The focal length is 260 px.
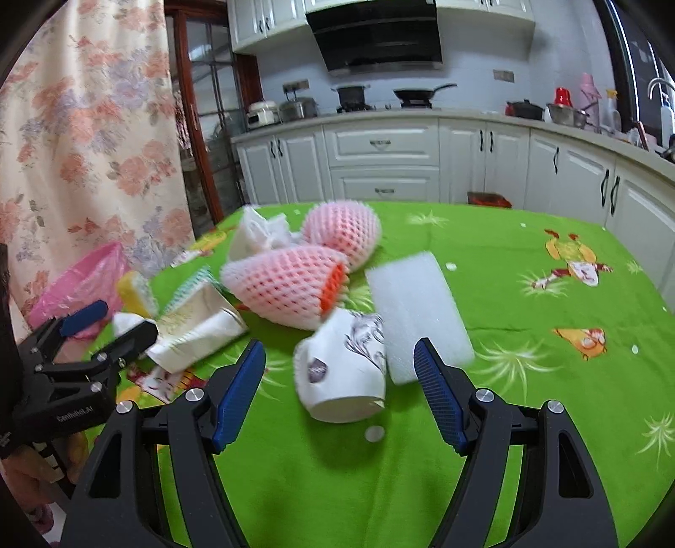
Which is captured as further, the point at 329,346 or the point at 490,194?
the point at 490,194

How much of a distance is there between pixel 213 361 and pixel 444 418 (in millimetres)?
203

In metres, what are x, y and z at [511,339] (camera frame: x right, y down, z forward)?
(0.144, 0.051, 0.178)

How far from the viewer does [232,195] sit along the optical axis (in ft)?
6.915

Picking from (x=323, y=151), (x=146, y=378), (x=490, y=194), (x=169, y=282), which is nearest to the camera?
(x=146, y=378)

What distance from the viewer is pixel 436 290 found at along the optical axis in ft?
0.526

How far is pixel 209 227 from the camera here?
77.84 inches

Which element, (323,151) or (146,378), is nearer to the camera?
(146,378)

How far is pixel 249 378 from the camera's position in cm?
9.5

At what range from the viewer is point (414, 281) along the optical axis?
16.7 cm

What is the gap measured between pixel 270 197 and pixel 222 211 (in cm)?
42.3

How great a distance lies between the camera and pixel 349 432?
0.146 meters

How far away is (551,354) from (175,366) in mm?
321

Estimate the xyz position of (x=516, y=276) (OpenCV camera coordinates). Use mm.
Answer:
(197, -2, 241)

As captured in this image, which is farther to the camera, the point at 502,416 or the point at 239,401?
the point at 239,401

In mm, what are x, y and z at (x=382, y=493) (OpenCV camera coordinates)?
(25, 122, 108)

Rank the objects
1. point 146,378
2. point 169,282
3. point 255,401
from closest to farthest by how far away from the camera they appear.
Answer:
1. point 255,401
2. point 146,378
3. point 169,282

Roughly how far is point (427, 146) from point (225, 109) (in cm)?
173.5

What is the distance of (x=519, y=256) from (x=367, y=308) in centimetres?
20.9

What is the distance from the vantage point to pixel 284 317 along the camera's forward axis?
205mm

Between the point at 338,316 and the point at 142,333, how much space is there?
130 millimetres

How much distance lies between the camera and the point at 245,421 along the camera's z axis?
0.158 meters

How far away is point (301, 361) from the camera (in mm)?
151
